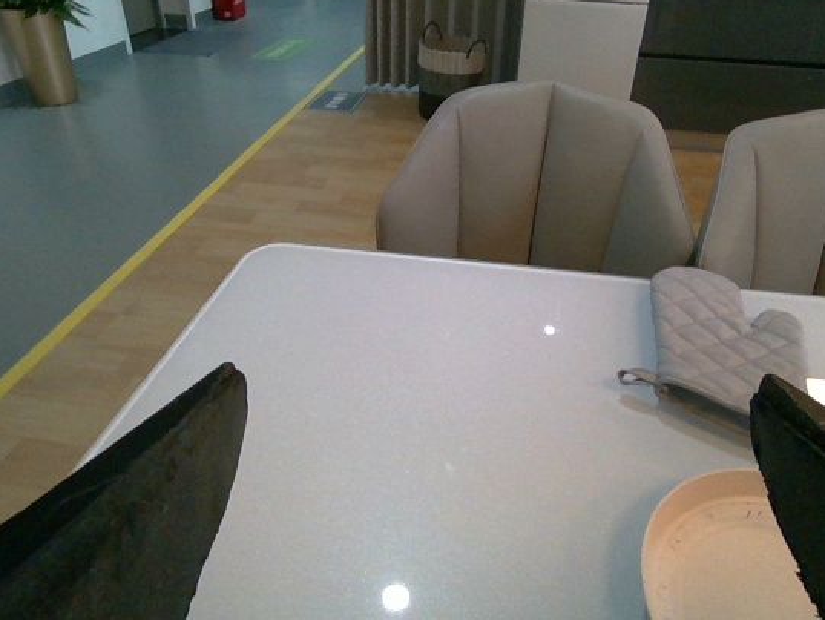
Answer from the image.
finger alignment to the plate seen at (718,559): 19.2 cm right, then 33.5 cm down.
forward gripper travel left to the plate seen at (718,559): 19.2 cm.
